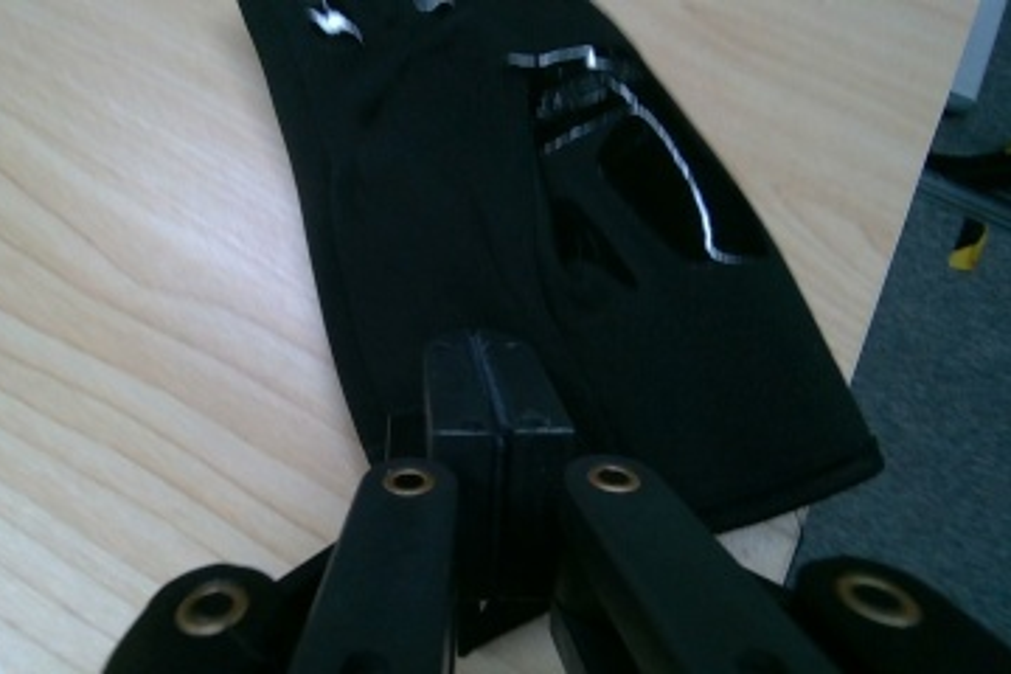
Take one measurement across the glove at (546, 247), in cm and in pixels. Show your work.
Real span: about 10.4 cm
Opposite edges: (324, 307), (742, 196)
Span in pixels = sqrt((742 - 324)^2 + (307 - 196)^2) = 432 px
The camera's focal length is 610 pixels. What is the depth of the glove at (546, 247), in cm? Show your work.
Distance = focal length * real span / span in pixels = 610 * 10.4 / 432 = 14.7 cm
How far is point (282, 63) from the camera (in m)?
0.167
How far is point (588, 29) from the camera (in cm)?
17.2
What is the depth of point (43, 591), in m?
0.112
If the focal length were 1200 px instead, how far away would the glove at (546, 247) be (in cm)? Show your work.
Distance = focal length * real span / span in pixels = 1200 * 10.4 / 432 = 28.9 cm
